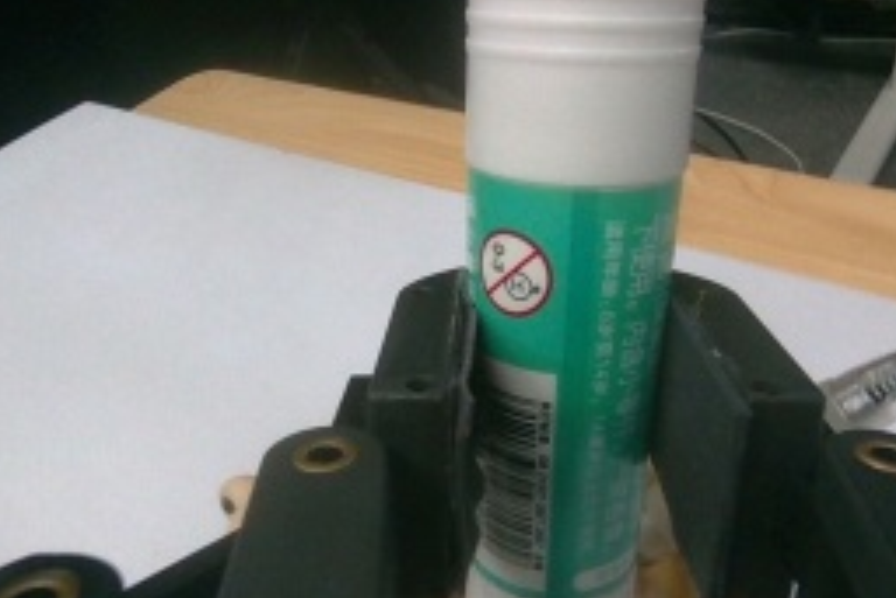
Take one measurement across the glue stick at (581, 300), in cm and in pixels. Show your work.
True size ≈ 2.2 cm
Edge pixels: (475, 296), (664, 304)
Apparent size = √((664 − 475)² + (304 − 296)²) = 189 px
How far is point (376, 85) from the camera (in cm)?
156.2
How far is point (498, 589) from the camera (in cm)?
10.7
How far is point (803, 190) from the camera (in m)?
0.361
